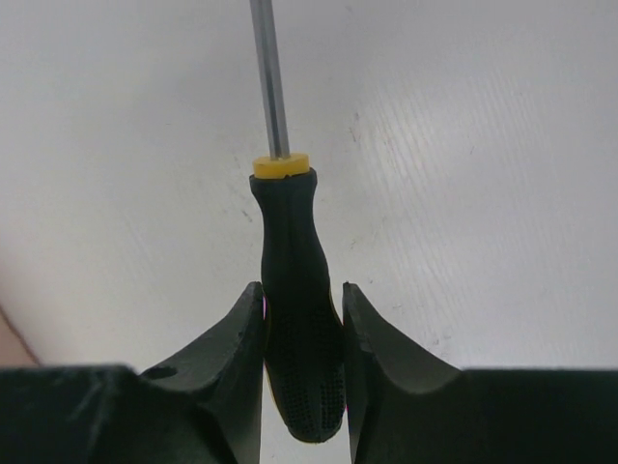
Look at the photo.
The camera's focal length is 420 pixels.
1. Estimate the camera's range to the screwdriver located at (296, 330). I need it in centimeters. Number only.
9.9
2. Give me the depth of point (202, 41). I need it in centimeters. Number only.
28.6
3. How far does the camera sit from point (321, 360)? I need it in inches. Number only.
3.0
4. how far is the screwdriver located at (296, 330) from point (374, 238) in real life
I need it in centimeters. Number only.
22.9
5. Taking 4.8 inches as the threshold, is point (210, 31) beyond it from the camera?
Yes.
